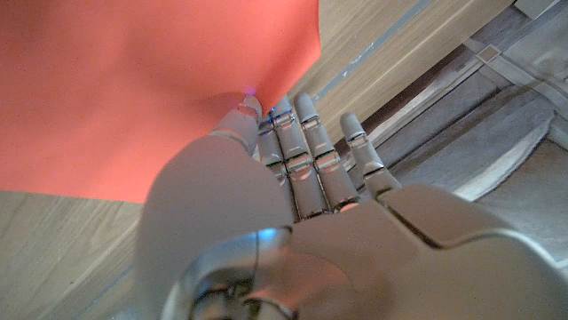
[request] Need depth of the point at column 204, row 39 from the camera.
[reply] Roughly 102 millimeters
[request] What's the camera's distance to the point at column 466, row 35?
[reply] Roughly 359 millimeters
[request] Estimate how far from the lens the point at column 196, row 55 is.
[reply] Roughly 107 millimeters
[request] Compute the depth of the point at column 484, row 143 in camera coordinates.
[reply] Roughly 347 millimeters
